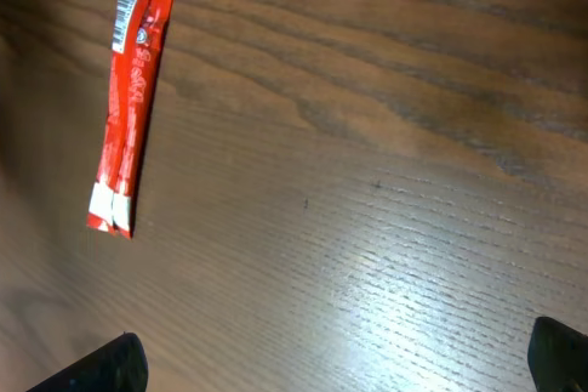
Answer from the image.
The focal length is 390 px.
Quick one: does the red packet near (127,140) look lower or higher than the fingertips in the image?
higher

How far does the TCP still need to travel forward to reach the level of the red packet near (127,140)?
approx. 0.157 meters

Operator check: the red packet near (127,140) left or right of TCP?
left

